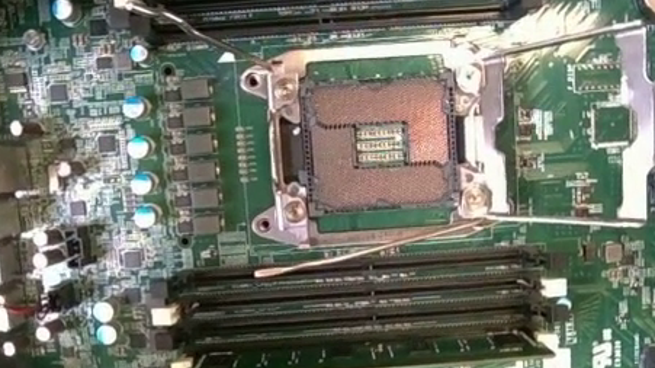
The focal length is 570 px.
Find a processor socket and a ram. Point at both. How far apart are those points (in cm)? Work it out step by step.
Processor socket: pixel (379, 149), depth ≈ 22.2 cm
Ram: pixel (363, 351), depth ≈ 21.9 cm
Offset in the image plane ≈ 7.8 cm
Depth offset = 22.2 − 21.9 = 0.3 cm
Total distance = √(offset in the image plane² + depth offset²) = √(7.8² + 0.3²) = 7.8 cm
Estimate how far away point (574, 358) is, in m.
0.234
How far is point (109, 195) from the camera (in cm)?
22.5
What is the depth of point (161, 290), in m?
0.209
